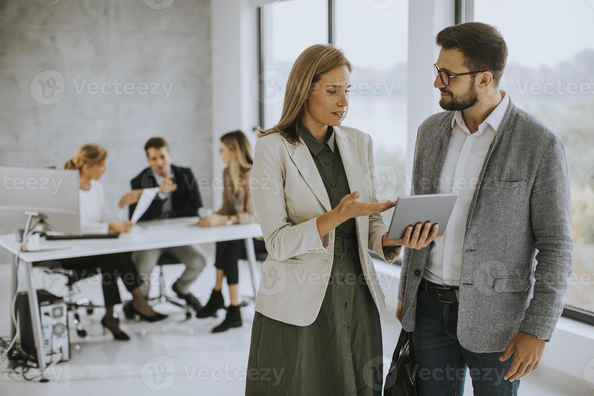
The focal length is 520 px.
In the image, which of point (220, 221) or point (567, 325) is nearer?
point (567, 325)

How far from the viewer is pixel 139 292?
4142mm

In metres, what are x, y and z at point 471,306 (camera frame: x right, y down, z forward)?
(0.54, 0.33, 1.62)

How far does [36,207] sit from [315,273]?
7.85 feet

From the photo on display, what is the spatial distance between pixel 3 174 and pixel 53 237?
1.86ft

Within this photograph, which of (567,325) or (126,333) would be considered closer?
(567,325)

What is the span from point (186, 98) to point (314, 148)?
462 centimetres

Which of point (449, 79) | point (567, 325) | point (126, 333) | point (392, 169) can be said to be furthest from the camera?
point (392, 169)

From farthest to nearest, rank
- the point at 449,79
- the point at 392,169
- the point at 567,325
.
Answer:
the point at 392,169
the point at 567,325
the point at 449,79

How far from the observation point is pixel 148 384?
312 centimetres

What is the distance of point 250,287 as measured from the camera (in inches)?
195

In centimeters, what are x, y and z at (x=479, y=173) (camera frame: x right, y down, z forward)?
(57, -8, 163)

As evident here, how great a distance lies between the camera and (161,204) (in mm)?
4510

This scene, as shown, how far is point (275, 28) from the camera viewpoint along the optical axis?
19.4 feet

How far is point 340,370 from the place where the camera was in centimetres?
179

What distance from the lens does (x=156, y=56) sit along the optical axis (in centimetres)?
584

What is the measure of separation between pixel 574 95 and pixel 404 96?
5.29 ft

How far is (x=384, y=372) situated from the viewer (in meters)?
3.47

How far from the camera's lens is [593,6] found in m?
3.05

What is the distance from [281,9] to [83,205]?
3138mm

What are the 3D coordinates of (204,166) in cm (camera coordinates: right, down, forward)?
(-112, -38, 632)

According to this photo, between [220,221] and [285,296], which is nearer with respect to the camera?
[285,296]

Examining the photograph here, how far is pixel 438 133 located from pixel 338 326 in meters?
0.74
